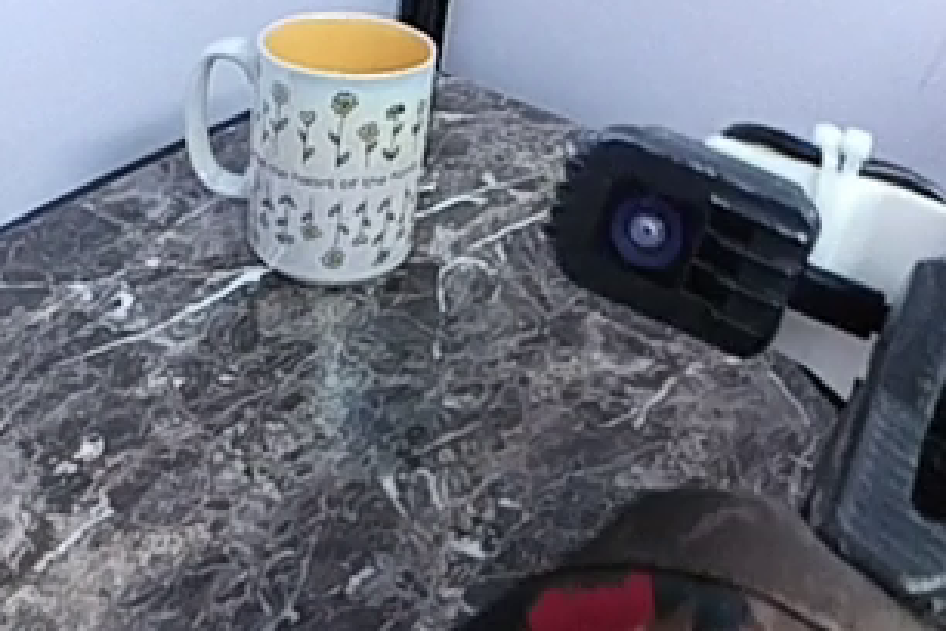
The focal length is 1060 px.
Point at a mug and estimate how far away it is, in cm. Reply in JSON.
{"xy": [341, 81], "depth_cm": 45.5}
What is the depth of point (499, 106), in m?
0.74
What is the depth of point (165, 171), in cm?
60.4
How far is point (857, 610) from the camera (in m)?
0.12
